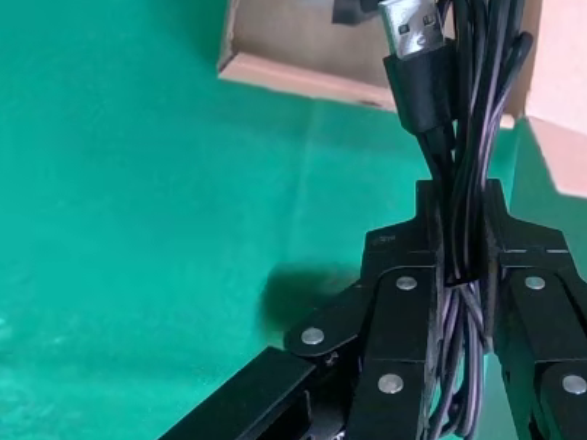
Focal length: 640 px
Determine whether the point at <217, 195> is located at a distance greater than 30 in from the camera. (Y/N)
N.

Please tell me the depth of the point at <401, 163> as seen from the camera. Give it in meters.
Around 0.417 m.

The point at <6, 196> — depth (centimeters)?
Around 36.6 cm.

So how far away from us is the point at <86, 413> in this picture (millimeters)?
Around 385 mm.

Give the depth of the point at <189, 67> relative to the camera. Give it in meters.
Around 0.381 m.

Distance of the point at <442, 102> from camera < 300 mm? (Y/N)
Y.

